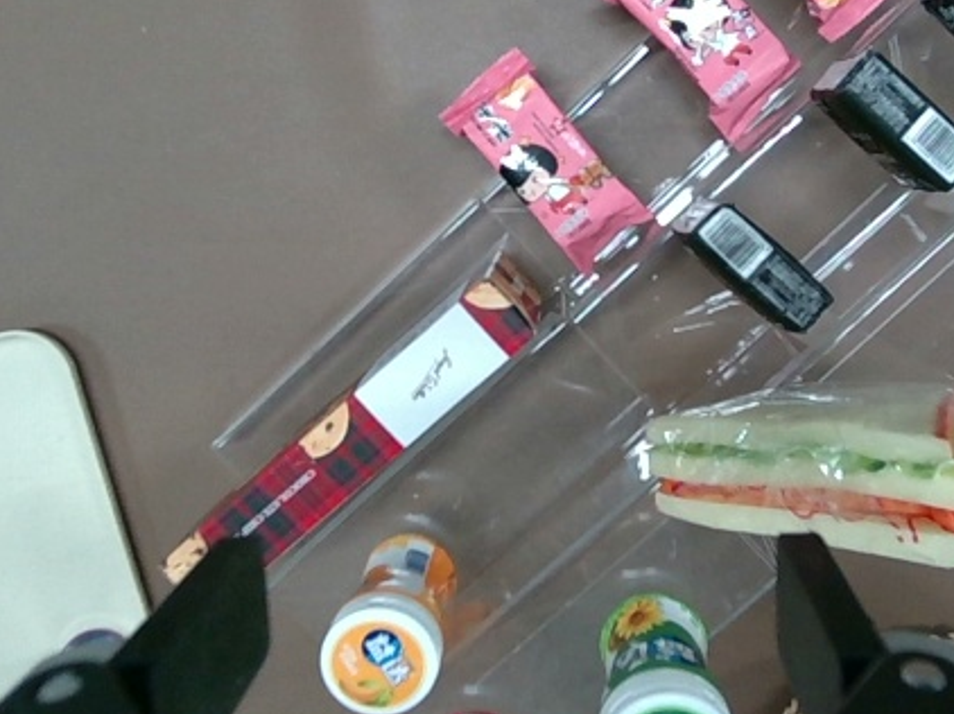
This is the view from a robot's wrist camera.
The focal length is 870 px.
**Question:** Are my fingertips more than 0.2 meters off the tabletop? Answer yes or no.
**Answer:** Yes.

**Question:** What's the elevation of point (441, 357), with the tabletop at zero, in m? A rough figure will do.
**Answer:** About 0.11 meters.

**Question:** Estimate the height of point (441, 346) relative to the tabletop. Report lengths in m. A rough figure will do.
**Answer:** About 0.11 meters.

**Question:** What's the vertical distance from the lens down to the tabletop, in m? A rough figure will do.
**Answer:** About 0.55 meters.

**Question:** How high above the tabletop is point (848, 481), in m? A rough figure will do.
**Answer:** About 0.23 meters.

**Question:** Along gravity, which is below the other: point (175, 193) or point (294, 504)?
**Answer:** Point (175, 193).

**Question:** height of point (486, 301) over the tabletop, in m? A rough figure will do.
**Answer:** About 0.11 meters.

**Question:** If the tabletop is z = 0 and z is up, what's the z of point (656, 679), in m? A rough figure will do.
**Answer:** About 0.22 meters.

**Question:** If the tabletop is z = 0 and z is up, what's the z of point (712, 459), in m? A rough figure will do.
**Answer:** About 0.18 meters.

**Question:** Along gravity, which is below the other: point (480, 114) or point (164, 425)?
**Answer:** Point (164, 425).

